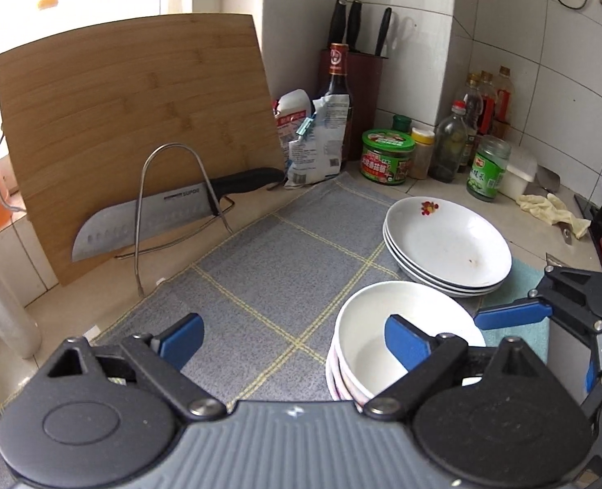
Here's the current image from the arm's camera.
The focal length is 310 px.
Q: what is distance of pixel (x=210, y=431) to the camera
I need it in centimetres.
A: 4.7 centimeters
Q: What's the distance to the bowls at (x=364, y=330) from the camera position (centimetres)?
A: 22.6 centimeters
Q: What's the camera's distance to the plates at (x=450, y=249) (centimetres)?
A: 38.7 centimeters
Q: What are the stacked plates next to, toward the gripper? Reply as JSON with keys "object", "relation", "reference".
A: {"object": "stacked plates", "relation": "next to", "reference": "stacked bowls"}
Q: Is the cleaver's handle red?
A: No, it's black.
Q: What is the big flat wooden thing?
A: A cutting board.
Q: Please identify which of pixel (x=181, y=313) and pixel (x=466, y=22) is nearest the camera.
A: pixel (x=181, y=313)
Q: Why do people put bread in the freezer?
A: Freezing slows staling and mold, so the bread keeps longer.
